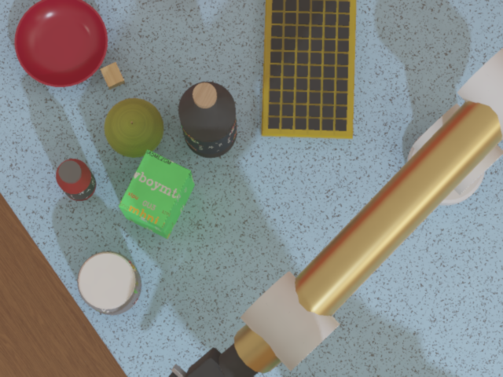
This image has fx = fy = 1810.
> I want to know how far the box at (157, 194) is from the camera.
about 2.40 metres
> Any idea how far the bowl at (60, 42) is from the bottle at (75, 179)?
about 0.26 metres
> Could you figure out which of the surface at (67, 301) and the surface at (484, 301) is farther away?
the surface at (67, 301)
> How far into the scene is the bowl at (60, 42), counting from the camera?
about 2.59 metres
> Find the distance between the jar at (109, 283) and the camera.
about 2.45 metres
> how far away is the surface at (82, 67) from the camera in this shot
about 2.58 metres
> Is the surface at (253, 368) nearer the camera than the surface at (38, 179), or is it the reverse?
the surface at (253, 368)
